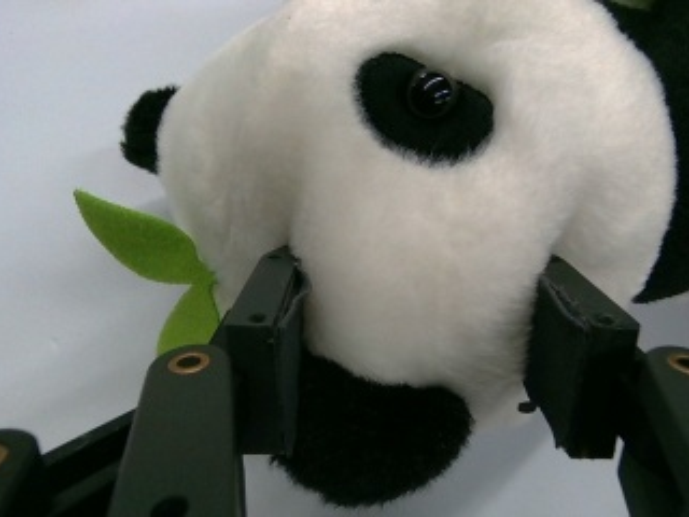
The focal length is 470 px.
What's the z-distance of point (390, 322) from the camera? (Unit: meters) 0.081 m.
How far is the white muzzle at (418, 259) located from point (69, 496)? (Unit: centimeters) Looks like 5.8 cm.
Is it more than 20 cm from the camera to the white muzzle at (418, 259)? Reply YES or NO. NO
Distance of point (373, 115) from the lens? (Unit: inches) Point (373, 115) sits about 3.2 in away.
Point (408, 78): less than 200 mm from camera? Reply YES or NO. YES
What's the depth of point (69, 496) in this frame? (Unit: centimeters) Point (69, 496) sits about 5.9 cm away.
